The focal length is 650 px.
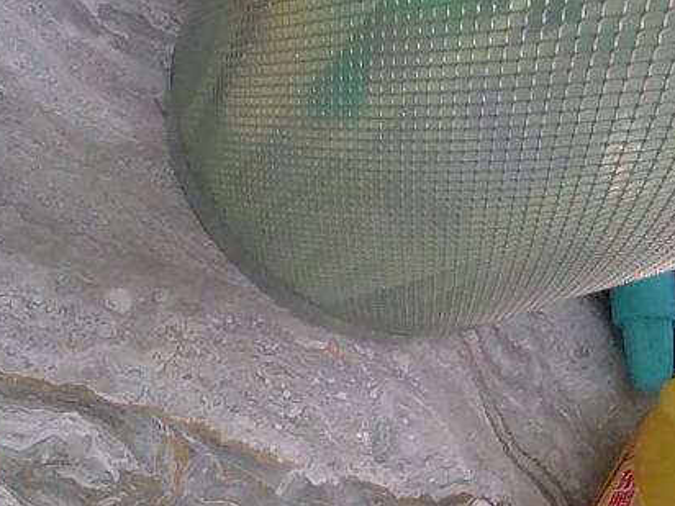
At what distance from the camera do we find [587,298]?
0.360 metres

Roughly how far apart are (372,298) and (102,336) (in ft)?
0.338

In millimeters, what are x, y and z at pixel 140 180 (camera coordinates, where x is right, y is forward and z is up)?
(-84, 267, 31)

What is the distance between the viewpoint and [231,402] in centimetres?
25.3

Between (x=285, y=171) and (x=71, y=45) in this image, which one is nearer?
(x=285, y=171)

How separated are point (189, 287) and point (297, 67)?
4.53 inches

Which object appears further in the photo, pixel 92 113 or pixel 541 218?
pixel 92 113

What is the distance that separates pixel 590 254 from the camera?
191 millimetres

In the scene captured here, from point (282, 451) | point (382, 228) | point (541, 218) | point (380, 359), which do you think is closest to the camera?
point (541, 218)

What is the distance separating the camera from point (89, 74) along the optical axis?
0.273 metres

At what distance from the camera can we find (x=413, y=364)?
0.971 feet

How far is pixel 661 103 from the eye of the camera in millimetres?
128

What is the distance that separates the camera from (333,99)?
0.581 feet

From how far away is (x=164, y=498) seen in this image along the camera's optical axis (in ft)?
0.755

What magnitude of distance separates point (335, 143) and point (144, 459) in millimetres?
133

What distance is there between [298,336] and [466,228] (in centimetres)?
10.9

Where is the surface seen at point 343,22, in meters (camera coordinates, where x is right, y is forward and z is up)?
(0.001, 0.158, 0.058)

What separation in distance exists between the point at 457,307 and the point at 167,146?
0.462 feet

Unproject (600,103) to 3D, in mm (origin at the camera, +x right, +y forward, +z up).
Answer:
(54, 134, 31)

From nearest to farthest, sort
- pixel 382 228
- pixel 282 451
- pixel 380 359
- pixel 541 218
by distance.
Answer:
pixel 541 218 < pixel 382 228 < pixel 282 451 < pixel 380 359

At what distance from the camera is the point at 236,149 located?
0.743 feet

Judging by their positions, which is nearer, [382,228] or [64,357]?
[382,228]

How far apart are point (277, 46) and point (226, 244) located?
0.354 ft
